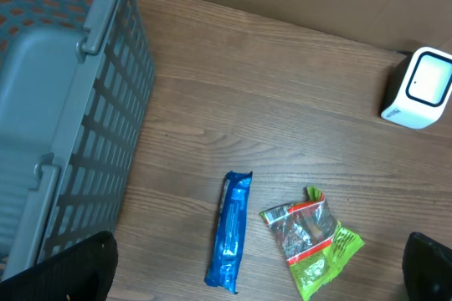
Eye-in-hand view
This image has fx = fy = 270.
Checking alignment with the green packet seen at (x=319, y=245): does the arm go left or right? right
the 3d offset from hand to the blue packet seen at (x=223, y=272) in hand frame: 51 millimetres left / 278 millimetres down / 219 millimetres forward
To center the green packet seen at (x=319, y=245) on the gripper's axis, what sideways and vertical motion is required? 101 millimetres right / 255 millimetres down
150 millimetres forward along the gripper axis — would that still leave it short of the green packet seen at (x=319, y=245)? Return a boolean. true
